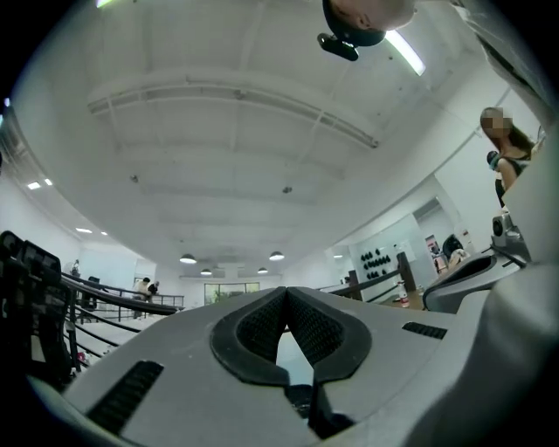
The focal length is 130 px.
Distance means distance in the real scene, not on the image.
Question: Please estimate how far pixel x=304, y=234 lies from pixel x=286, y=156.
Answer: It's about 119 in.

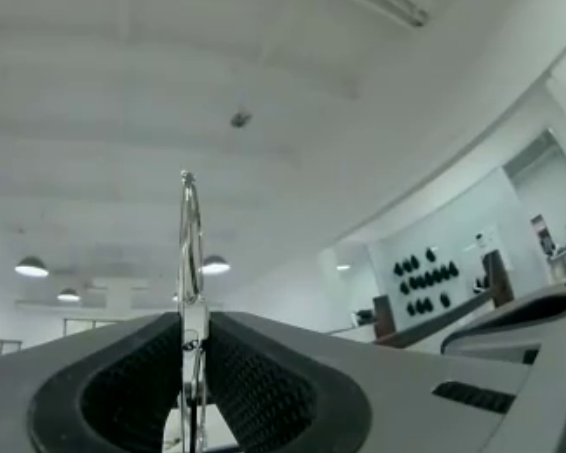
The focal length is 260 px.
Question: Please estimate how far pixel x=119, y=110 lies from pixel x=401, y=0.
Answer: It's about 120 in.

